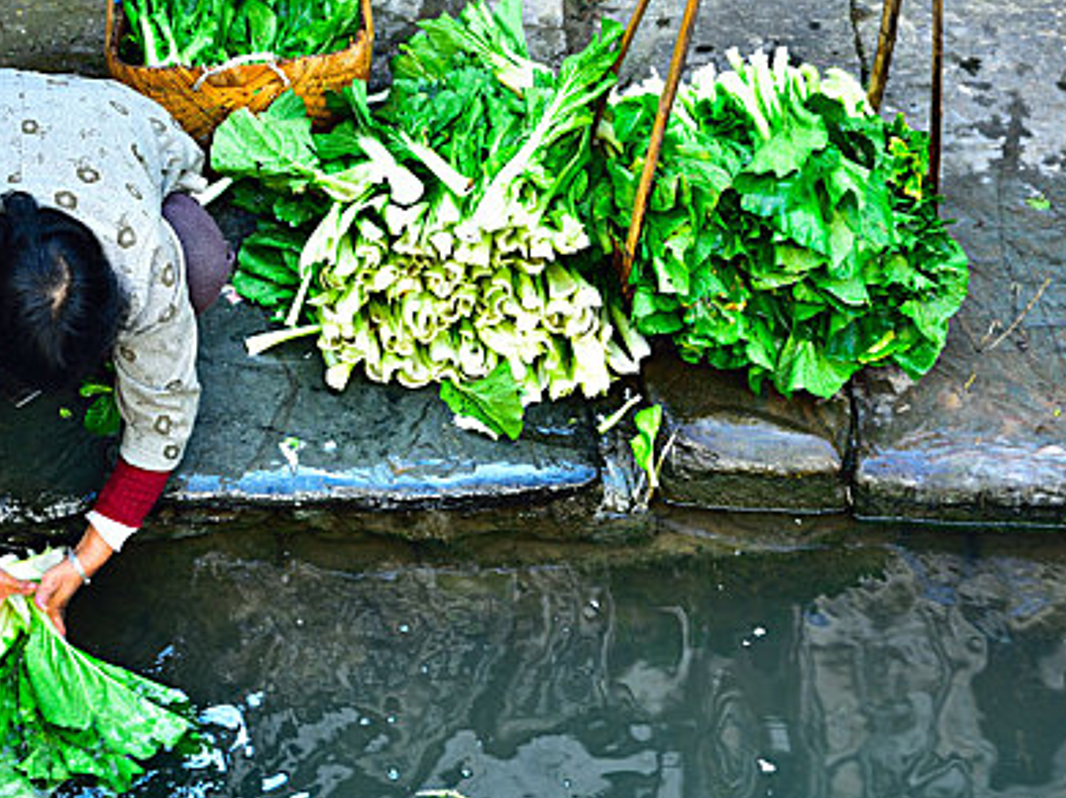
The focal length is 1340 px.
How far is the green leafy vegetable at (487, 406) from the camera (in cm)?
327.5
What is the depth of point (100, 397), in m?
3.250
